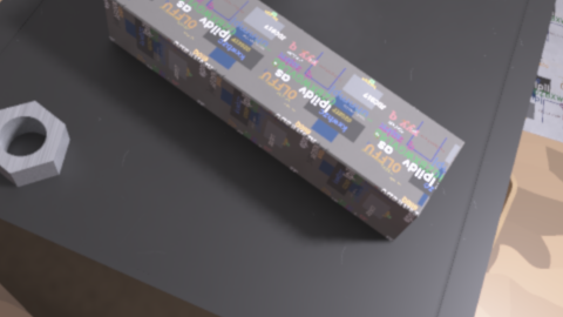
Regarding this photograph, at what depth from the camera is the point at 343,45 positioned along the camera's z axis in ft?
1.23

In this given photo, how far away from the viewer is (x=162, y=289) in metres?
0.30

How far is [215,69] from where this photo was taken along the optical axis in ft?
1.01

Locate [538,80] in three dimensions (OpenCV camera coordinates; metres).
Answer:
(0.837, -0.253, 2.076)

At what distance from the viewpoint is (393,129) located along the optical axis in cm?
30.9

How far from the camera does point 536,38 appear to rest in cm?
39.7

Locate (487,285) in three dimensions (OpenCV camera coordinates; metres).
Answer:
(0.272, 0.168, 0.859)

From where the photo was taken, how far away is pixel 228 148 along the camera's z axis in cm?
33.7

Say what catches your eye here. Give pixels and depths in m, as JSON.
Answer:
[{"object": "nut", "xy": [20, 125], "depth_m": 0.317}, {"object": "box", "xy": [280, 88], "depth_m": 0.309}]

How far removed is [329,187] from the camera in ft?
1.07

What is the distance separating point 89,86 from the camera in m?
0.34
